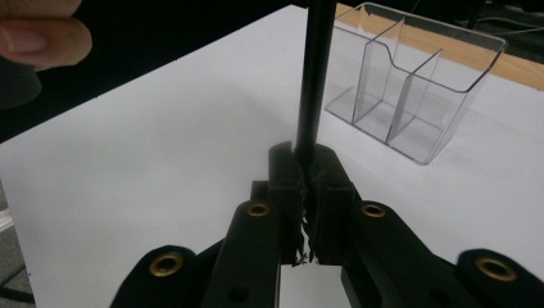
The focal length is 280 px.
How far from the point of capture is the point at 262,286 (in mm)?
51

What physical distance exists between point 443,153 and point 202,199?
236mm

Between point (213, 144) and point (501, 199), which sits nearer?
point (501, 199)

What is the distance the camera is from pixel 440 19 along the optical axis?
1.481m

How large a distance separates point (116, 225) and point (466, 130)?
355mm

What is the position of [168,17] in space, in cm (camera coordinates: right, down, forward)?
(-21.3, -28.8, 57.9)

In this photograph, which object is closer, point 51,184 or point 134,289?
point 134,289

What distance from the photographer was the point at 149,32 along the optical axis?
1.785 ft

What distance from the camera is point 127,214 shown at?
25.7cm

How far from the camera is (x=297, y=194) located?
80mm

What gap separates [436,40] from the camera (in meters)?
0.242

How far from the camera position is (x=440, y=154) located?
0.269 metres

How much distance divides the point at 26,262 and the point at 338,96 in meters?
0.325

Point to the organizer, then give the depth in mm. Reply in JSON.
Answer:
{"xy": [411, 84], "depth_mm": 220}

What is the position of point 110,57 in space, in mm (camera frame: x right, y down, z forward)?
(-281, -172, 487)

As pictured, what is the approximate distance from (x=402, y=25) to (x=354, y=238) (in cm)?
25.7

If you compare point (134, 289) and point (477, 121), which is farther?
point (477, 121)

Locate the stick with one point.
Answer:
(314, 77)

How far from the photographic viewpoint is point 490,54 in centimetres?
21.3
